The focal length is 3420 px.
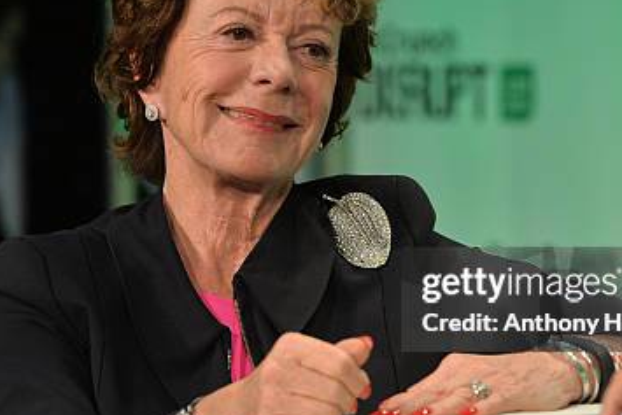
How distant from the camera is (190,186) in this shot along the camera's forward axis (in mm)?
4609

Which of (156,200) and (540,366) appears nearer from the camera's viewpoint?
(540,366)

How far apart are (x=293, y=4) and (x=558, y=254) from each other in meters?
0.58

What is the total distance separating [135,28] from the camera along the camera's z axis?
4.67 m

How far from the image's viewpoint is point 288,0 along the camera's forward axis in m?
4.51

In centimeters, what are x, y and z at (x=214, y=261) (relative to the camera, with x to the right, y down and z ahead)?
(-13, 7, 456)

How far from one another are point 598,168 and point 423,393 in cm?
682

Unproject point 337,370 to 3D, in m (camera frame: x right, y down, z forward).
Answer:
(0.03, 0.16, 3.36)

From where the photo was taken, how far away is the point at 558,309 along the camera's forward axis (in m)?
4.47

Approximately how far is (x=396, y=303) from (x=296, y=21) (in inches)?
15.6

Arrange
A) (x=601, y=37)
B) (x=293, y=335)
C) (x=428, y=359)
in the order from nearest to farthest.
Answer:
(x=293, y=335)
(x=428, y=359)
(x=601, y=37)

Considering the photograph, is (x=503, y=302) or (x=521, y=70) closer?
(x=503, y=302)

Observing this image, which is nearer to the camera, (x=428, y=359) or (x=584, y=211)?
(x=428, y=359)

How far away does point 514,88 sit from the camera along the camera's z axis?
10.8 m

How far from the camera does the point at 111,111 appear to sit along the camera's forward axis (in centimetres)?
951

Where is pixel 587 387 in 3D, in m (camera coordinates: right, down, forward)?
(0.32, 0.21, 3.94)

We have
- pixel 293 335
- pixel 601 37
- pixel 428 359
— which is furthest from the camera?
pixel 601 37

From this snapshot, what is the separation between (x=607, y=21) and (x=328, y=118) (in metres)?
5.69

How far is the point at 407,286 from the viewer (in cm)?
456

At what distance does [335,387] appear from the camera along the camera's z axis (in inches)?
132

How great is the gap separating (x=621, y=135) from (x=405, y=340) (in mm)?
6166

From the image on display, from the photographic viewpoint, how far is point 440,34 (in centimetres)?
1086

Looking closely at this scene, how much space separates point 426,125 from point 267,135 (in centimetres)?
641
